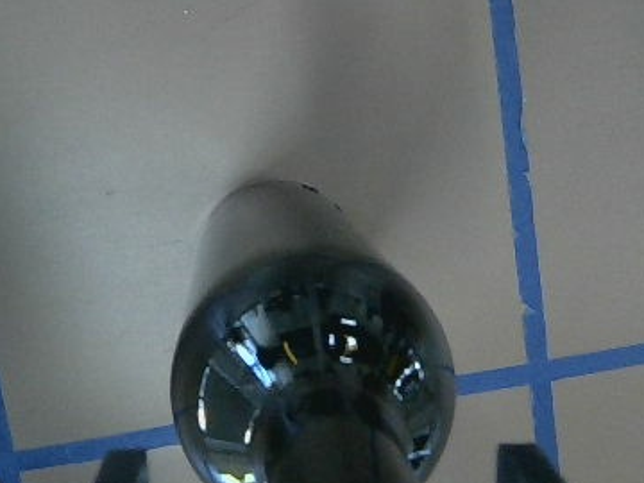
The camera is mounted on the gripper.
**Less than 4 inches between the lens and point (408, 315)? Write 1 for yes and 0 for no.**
0

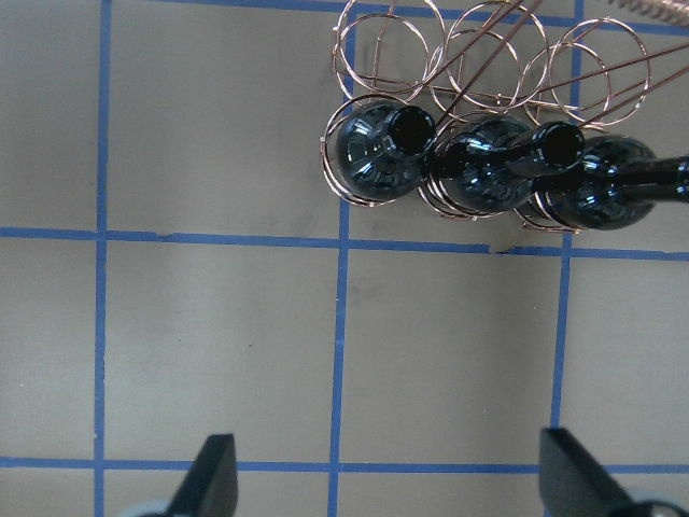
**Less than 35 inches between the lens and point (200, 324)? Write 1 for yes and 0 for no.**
1

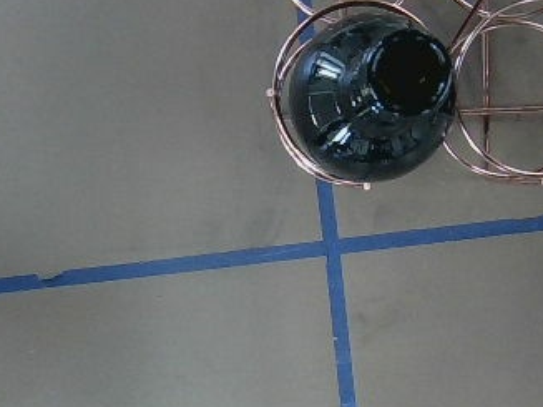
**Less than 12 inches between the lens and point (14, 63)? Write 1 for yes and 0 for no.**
0

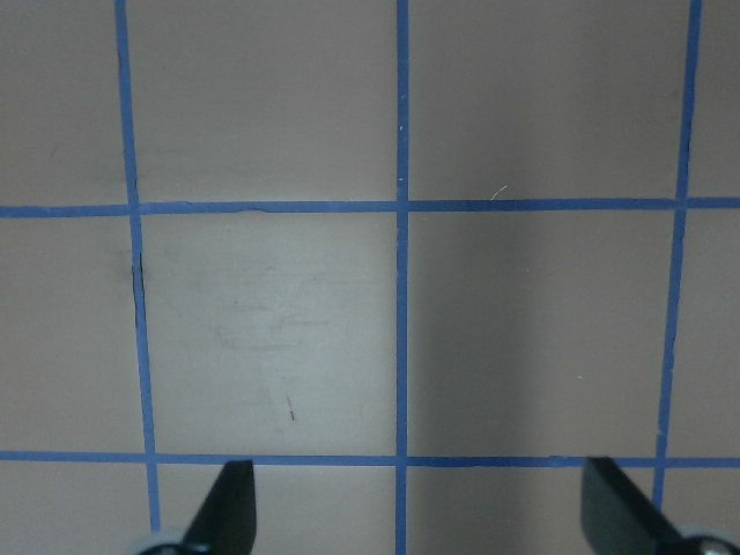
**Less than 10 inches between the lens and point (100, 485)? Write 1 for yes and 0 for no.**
0

